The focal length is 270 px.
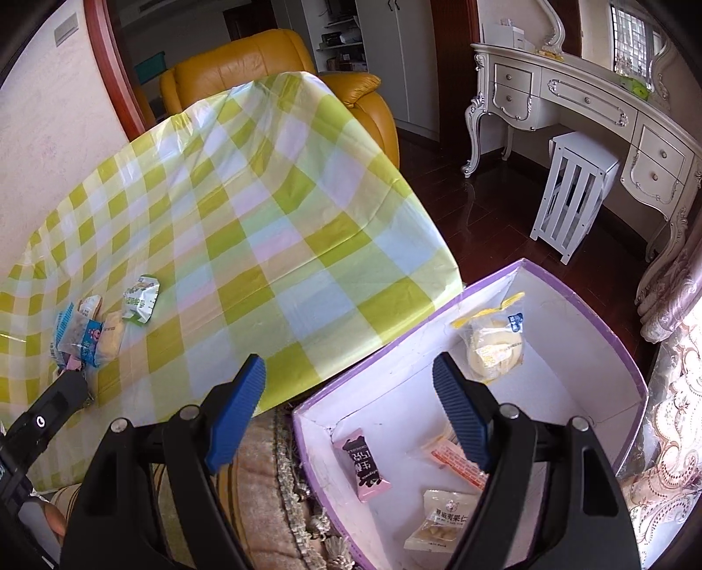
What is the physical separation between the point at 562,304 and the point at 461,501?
0.249 metres

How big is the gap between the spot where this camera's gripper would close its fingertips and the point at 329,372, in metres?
0.086

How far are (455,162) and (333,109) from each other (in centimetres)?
151.1

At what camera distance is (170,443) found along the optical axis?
0.053m

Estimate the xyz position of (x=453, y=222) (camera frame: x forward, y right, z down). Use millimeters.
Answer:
(1165, 483, -311)

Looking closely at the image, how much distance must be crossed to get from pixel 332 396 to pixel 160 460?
0.606 feet

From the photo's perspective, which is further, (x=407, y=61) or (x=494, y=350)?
(x=407, y=61)

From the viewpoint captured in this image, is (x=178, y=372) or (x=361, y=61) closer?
(x=178, y=372)

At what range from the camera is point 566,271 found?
0.889m

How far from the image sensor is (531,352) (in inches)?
11.91

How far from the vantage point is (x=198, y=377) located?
21.3 centimetres

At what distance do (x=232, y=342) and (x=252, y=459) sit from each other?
108mm

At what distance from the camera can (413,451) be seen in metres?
0.260

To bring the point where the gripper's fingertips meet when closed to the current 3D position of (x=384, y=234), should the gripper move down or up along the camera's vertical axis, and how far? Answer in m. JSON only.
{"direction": "up", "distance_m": 0.093}

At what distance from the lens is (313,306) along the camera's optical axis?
24.1 cm

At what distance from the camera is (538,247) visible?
994 millimetres

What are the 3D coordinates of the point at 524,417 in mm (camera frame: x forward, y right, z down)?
(63, 54, 39)

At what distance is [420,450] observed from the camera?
258 millimetres

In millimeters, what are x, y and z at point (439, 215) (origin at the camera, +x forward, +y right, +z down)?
(1208, 427, -350)

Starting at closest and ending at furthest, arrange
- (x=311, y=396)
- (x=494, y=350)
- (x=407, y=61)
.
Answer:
(x=311, y=396) < (x=494, y=350) < (x=407, y=61)

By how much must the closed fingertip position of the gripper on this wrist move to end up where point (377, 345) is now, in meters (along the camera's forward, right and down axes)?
(0.087, 0.022, 0.009)

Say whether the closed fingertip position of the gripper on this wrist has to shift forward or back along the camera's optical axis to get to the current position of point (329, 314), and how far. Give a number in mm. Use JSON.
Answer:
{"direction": "forward", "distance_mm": 105}

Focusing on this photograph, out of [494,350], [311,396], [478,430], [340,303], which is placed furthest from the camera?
[494,350]

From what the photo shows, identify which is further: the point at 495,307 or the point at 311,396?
the point at 495,307

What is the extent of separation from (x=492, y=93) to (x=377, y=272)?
50.76 inches

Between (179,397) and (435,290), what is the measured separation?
25.8cm

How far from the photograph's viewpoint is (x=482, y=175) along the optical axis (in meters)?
1.375
